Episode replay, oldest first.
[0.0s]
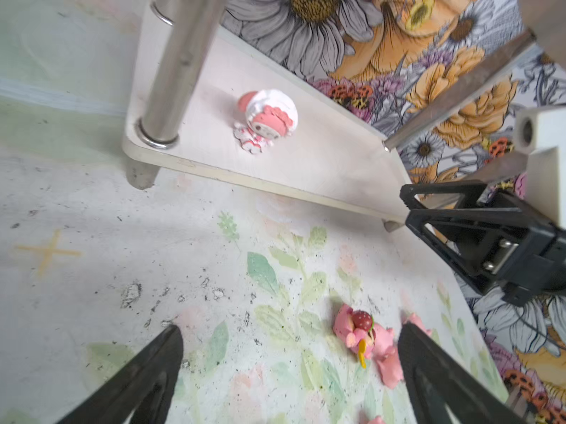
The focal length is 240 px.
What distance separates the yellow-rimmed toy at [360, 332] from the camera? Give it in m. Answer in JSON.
{"answer_m": 0.273}
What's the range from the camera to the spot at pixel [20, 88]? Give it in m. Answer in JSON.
{"answer_m": 0.205}
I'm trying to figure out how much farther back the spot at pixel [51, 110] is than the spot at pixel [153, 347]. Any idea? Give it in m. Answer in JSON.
{"answer_m": 0.130}
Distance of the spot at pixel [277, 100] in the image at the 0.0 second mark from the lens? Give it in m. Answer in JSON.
{"answer_m": 0.206}
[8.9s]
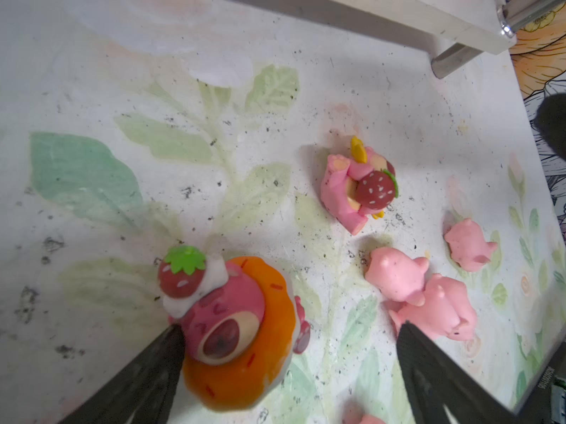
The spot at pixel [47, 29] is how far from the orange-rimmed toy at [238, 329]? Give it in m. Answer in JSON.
{"answer_m": 0.150}
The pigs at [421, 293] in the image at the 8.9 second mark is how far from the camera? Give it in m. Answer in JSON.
{"answer_m": 0.160}
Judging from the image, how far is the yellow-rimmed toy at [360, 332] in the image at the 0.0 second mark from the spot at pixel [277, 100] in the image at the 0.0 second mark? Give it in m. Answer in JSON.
{"answer_m": 0.248}
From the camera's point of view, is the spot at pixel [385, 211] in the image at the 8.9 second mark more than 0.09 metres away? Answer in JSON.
{"answer": true}
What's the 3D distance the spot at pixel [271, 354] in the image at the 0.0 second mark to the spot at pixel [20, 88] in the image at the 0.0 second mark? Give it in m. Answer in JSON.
{"answer_m": 0.309}
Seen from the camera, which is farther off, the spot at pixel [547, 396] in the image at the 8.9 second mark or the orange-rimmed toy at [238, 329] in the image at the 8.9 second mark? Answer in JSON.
{"answer": "spot at pixel [547, 396] in the image at the 8.9 second mark"}
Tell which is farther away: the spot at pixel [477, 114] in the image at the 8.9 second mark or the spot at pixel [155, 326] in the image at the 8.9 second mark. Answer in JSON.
{"answer": "spot at pixel [477, 114] in the image at the 8.9 second mark"}
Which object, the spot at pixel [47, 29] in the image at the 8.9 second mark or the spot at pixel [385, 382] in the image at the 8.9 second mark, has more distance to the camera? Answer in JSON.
{"answer": "spot at pixel [385, 382] in the image at the 8.9 second mark"}
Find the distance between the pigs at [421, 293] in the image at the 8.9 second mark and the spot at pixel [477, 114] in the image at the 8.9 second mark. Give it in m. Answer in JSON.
{"answer_m": 0.281}
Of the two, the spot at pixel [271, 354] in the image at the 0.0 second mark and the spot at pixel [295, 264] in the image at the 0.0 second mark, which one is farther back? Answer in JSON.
{"answer": "spot at pixel [295, 264] in the image at the 0.0 second mark"}
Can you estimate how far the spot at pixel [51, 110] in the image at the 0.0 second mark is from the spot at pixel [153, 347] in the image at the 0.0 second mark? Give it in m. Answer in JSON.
{"answer_m": 0.238}
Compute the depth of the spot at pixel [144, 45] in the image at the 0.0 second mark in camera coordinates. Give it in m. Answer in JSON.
{"answer_m": 0.220}
